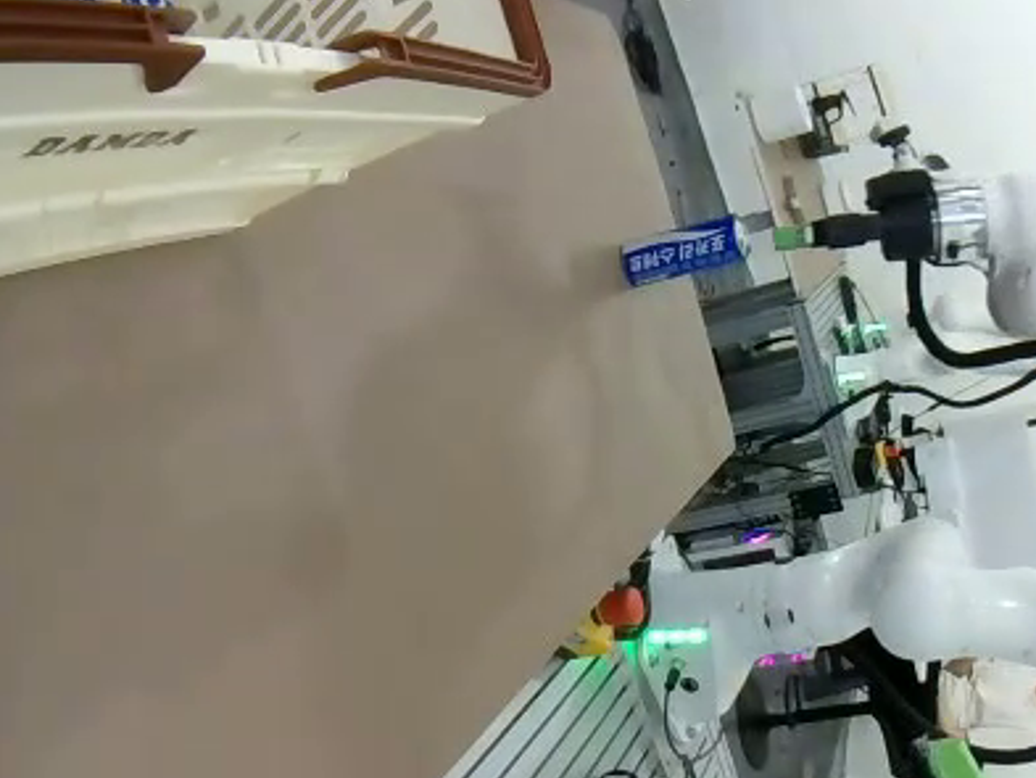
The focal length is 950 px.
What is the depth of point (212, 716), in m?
0.427
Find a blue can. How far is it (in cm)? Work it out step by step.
Location: (691, 249)
Edges: (623, 269), (745, 235)
Apparent span = √((745 − 623)² + (269 − 235)²) = 127 px
Real span ≈ 13.8 cm
Distance from the camera = focal length × real span / apparent span = 950 × 13.8 / 127 = 103.2 cm
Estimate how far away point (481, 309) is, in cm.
72.4
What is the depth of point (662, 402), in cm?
104.1
